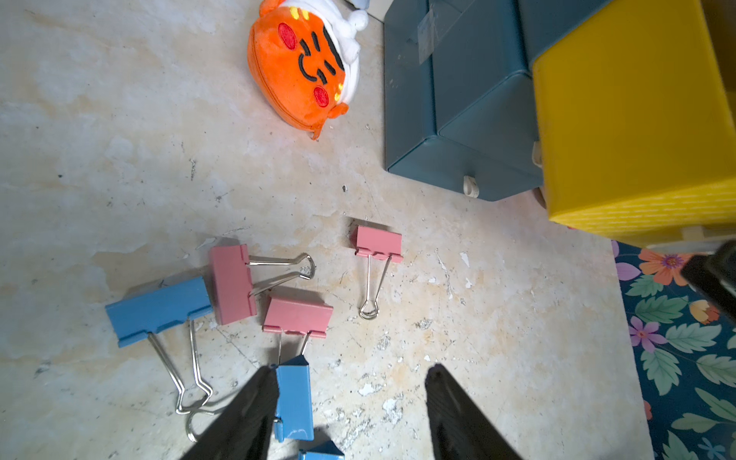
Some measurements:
In the direction the fingers point, how far is the pink binder clip at [298, 316] ahead of the jaws? Answer in centimetres. Number only.
8.9
Is the robot's tool lined up with the pink binder clip at [298, 316], allowing 3 cm of error? True or false?
False.
Tell me whether the blue binder clip at [294, 398] is left or right of the end effector.
left
In the gripper's own coordinates, how far up or down is the blue binder clip at [294, 398] from its approach axis? Answer in centimetres. Number only. Count down as positive.
9.5
